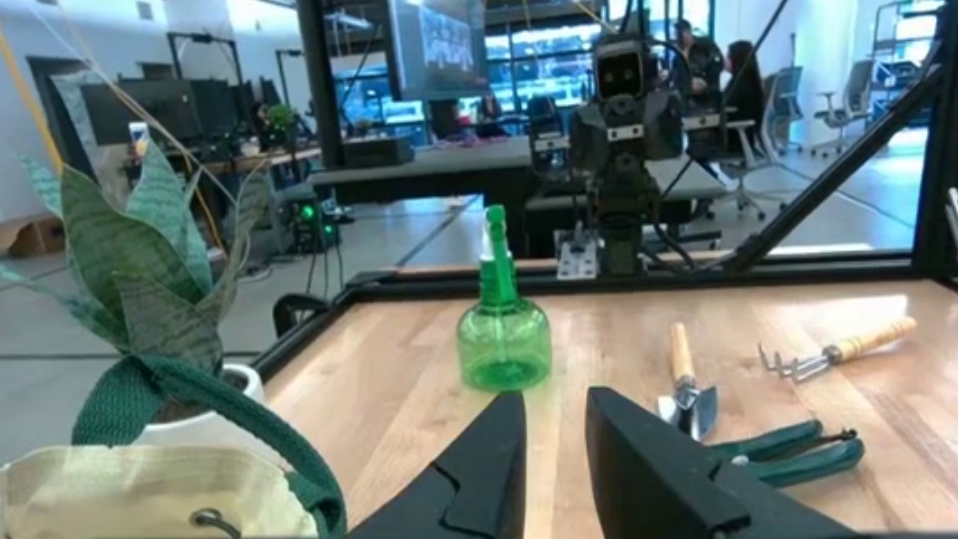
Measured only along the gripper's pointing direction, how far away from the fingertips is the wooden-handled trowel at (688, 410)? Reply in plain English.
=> 28 cm in the pointing direction.
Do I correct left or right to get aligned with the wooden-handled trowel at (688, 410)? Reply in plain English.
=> Hmm, right.
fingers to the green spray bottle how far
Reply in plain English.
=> It's 39 cm.
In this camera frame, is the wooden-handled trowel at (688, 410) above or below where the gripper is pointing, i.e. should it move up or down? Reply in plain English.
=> Down from the camera's view.
